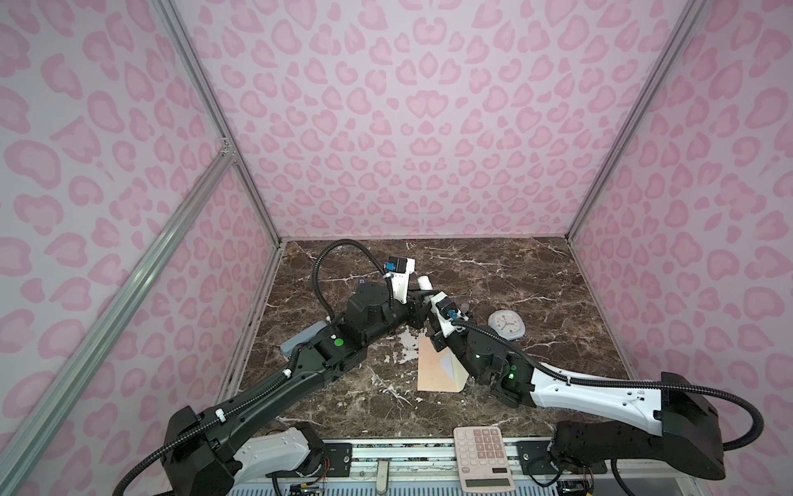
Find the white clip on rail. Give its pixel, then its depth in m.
(383, 466), 0.715 m
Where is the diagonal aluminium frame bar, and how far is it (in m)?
(208, 179), 0.835 m
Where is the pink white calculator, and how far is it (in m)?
(483, 466), 0.722 m
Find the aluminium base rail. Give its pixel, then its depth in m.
(349, 468), 0.734 m
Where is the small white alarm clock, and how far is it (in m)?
(509, 325), 0.952 m
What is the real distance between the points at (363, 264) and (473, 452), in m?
0.691
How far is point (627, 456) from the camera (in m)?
0.545
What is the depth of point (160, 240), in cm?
68.1
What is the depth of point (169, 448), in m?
0.375
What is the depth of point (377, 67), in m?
0.822
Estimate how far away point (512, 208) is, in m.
1.177
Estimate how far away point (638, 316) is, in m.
0.933
